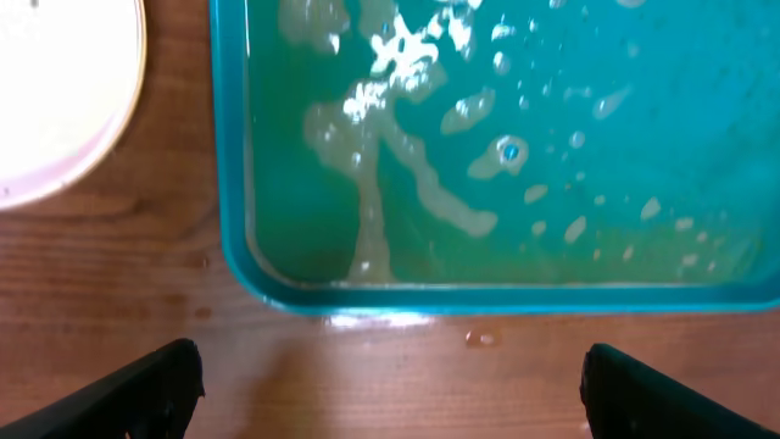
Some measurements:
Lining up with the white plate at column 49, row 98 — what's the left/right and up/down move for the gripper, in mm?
Adjust 161 millimeters left and 43 millimeters up.
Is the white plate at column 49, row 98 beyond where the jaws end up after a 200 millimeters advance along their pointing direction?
No
